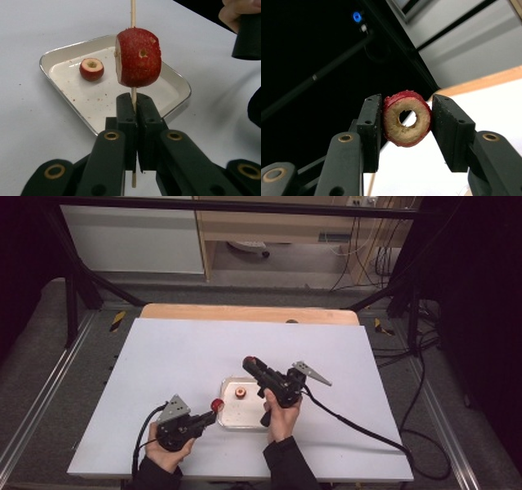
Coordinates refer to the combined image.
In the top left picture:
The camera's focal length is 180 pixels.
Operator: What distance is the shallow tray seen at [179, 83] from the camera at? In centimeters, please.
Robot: 24.7
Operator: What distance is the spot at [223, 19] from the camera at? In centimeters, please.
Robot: 16.5
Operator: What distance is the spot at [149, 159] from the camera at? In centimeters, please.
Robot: 7.7
